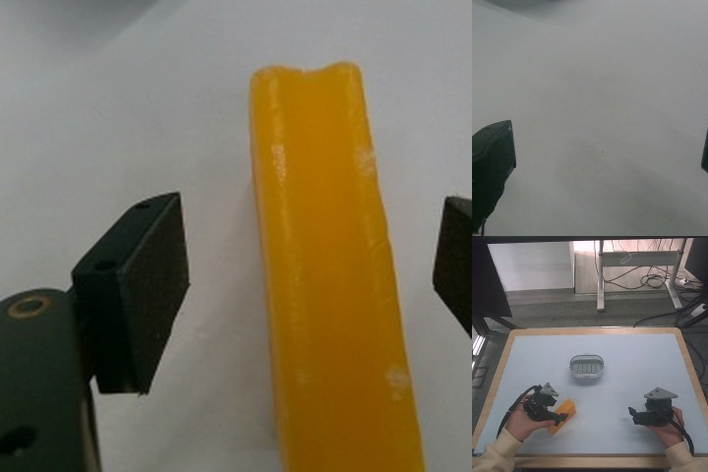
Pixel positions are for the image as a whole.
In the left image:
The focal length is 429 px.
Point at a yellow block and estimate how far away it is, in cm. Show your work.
Location: (329, 256)
Endpoints: (266, 279), (392, 263)
Span in the image = √((392 − 266)² + (279 − 263)²) = 127 px
True span ≈ 3.1 cm
Depth = focal length × true span ÷ span in the image = 429 × 3.1 ÷ 127 = 10.5 cm
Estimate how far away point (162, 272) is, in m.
0.091
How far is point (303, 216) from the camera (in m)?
0.104
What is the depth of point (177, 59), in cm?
18.3
